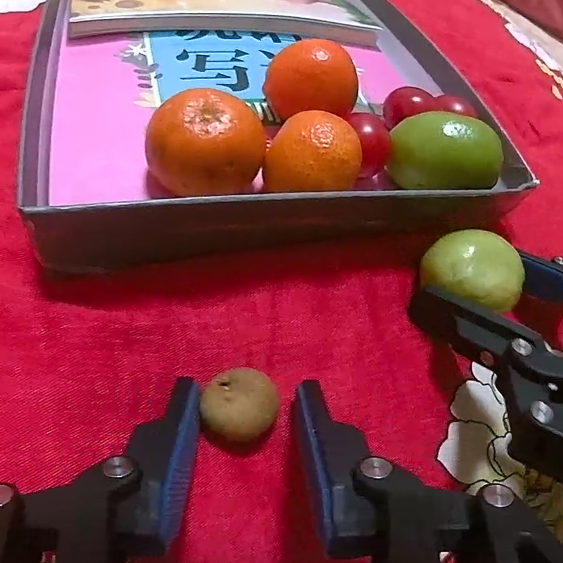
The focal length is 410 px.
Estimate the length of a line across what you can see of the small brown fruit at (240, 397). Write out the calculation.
Physical span ≈ 2.3 cm
Opposite edges: (240, 367), (240, 445)
Span in pixels = 445 - 367 = 78 px
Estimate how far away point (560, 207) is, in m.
0.212
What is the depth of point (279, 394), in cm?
12.7
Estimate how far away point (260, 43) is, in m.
0.205
